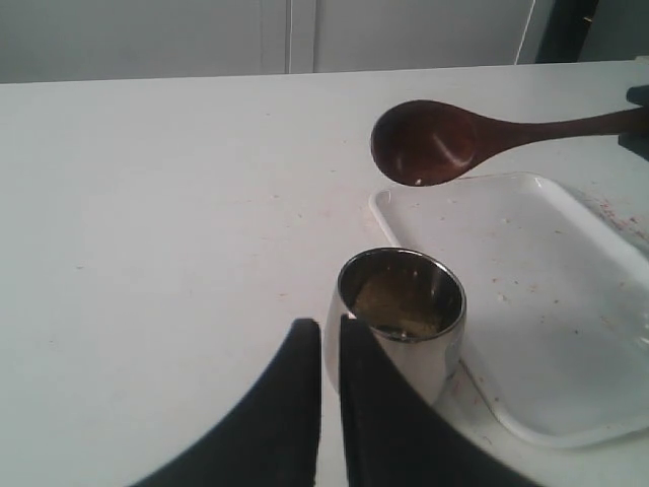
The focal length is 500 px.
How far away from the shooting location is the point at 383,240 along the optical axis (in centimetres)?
48.1

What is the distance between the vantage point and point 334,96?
2.422ft

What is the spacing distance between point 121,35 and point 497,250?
761 millimetres

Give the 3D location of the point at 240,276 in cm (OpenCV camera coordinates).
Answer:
(-7.1, 4.8, 43.3)

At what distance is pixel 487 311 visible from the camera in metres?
0.420

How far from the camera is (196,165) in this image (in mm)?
568

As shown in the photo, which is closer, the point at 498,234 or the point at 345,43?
the point at 498,234

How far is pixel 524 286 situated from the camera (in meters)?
0.447

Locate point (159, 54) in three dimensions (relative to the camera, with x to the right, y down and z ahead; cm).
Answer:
(-30.3, -31.0, 93.4)

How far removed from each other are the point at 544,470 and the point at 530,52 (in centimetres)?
103.8

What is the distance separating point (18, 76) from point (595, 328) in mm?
973

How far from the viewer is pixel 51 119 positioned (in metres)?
0.633

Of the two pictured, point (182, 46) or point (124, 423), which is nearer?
point (124, 423)

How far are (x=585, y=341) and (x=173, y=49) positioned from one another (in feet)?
2.724

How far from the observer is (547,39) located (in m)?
1.133

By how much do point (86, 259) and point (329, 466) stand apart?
0.276m

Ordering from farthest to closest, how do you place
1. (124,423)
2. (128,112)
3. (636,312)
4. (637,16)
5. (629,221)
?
1. (637,16)
2. (128,112)
3. (629,221)
4. (636,312)
5. (124,423)

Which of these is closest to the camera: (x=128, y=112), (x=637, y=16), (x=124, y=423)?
(x=124, y=423)

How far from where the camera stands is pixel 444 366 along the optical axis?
0.311 meters

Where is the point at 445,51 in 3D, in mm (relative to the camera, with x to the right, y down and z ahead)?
(265, -365, 1080)

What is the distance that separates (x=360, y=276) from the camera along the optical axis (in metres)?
0.346

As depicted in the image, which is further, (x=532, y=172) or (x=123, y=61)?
(x=123, y=61)

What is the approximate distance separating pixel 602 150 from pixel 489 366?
1.361ft
